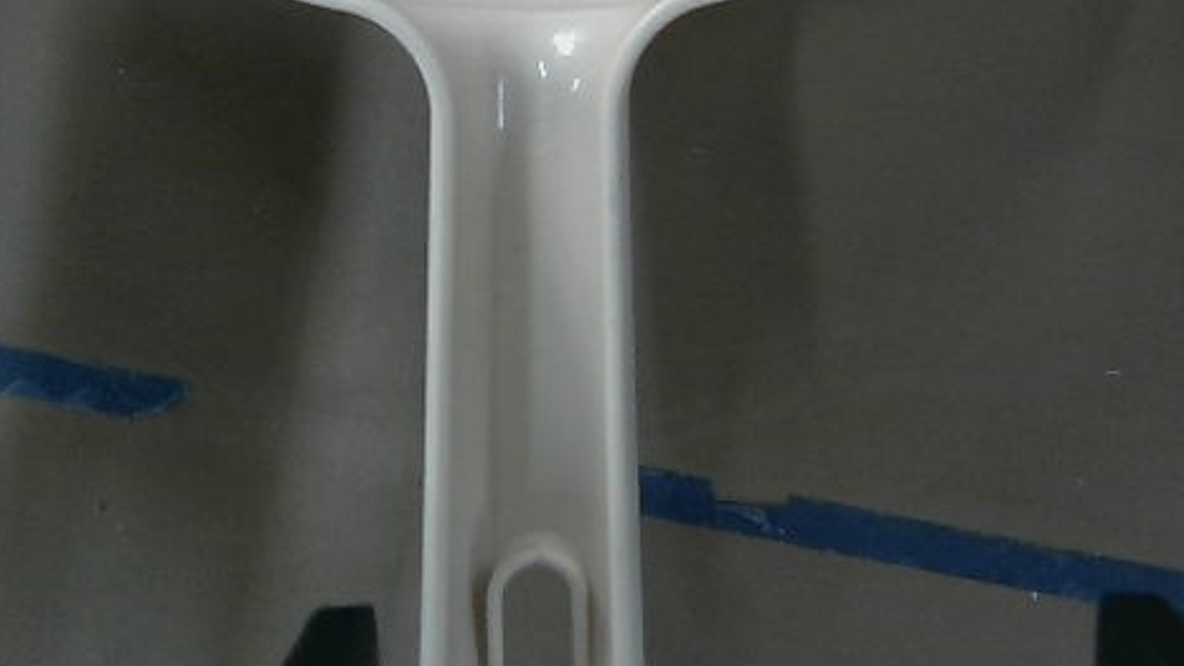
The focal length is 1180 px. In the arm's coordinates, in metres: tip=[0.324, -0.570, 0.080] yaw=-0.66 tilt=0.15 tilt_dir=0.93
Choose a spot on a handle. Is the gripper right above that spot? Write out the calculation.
Handle: pixel (529, 545)
Where the gripper would land: (701, 495)
Error right in the picture ≈ -0.028 m
Error up in the picture ≈ 0.009 m, after correcting for the viewing angle (in raw pixels, the point is below the landing spot)
Picture right, in the arm's axes = (cos(yaw), sin(yaw)) = (cos(-0.66), sin(-0.66)) = (0.790, -0.613)
Picture up, in the arm's axes = (-sin(yaw), cos(yaw)) = (0.613, 0.790)
Move = error right × picture right + error up × picture up = -0.028 × (0.790, -0.613) + 0.009 × (0.613, 0.790) = (-0.017, 0.024) m
Target = tip + move = (0.324, -0.570) + (-0.017, 0.024) = (0.307, -0.546) m
Length of the move = √((-0.017)² + 0.024²) = 0.029 m
Lined up (within 0.02 m)? 0.029 ≥ 0.02, so no
